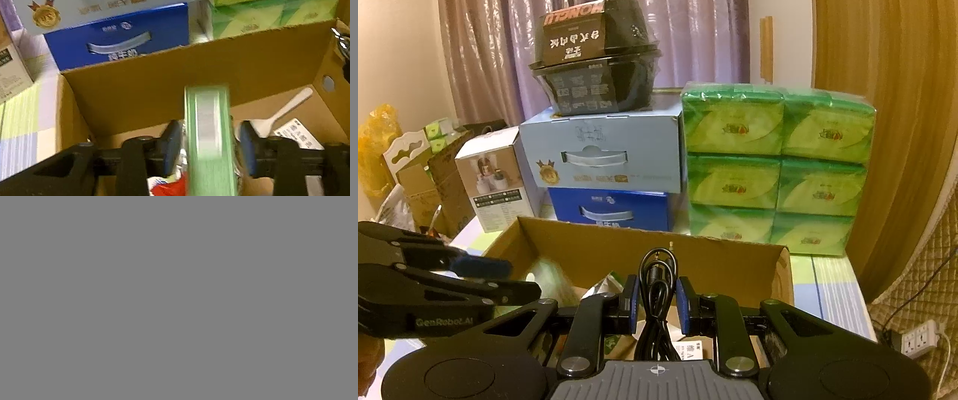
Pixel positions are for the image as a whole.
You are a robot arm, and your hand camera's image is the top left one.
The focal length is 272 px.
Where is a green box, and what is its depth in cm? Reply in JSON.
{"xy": [211, 141], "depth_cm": 12.5}
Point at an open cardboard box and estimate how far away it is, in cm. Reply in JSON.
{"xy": [200, 65], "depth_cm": 29.2}
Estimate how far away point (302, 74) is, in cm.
37.8
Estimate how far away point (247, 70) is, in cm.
32.6
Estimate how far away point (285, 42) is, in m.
0.314
